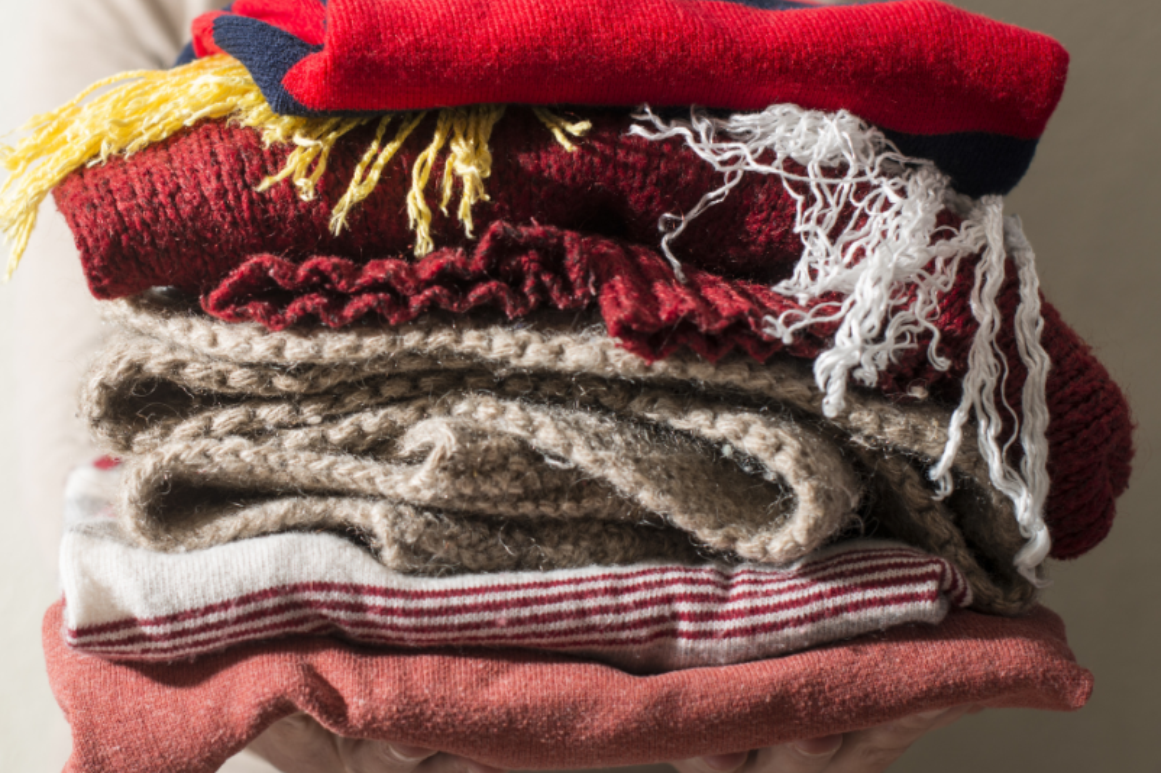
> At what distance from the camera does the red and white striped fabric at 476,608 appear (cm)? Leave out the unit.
39
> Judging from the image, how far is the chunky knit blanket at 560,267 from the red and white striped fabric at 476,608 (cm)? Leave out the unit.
12
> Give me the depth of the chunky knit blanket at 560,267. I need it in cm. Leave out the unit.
38
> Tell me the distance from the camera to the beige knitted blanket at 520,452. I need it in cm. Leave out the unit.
39
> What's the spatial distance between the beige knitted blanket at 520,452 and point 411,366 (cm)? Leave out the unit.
5
